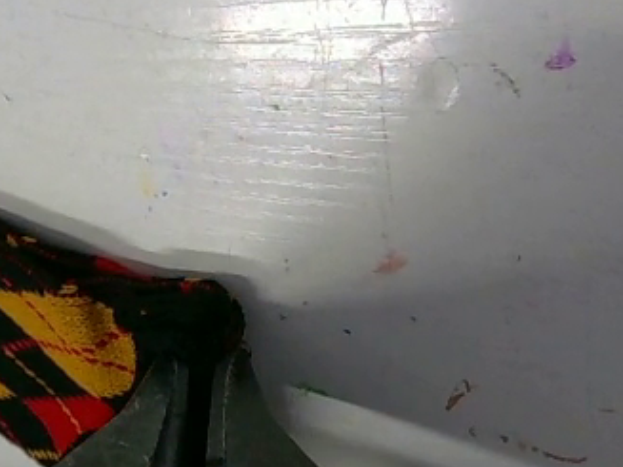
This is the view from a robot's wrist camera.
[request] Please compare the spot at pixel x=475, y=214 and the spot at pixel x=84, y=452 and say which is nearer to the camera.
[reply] spot at pixel x=84, y=452
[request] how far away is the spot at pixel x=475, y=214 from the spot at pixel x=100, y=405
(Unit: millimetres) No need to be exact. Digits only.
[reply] 101
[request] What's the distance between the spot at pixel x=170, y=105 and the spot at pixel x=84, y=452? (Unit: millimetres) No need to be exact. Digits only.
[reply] 59
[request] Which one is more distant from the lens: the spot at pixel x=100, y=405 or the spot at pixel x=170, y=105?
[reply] spot at pixel x=100, y=405
